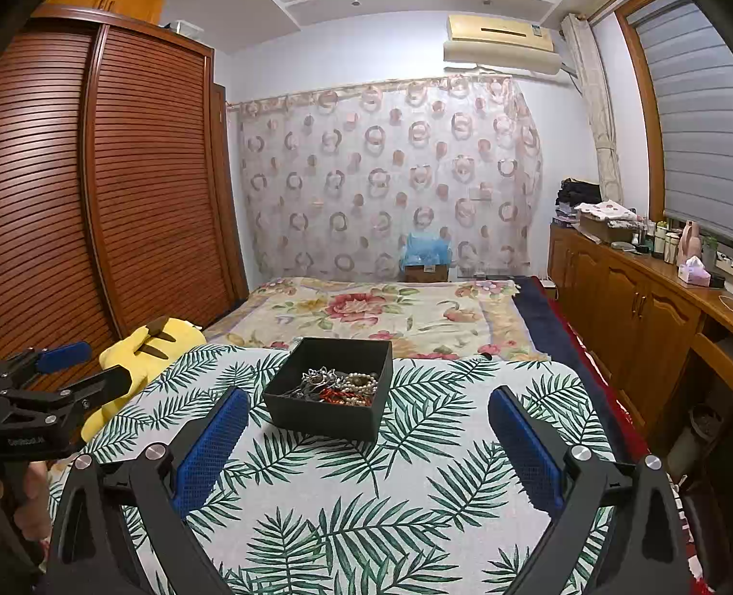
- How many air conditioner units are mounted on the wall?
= One
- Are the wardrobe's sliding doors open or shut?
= Shut
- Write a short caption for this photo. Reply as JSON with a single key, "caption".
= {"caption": "A bedroom seen past gripper jaws, with a container of jewellery on a leaf-print cloth"}
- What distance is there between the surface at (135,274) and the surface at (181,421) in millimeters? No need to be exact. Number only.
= 793
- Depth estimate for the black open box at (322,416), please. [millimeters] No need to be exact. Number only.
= 295
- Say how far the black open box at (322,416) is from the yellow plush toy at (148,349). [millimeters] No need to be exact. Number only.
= 660
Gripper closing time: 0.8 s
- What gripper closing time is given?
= The gripper closing time given is 0.8 s.
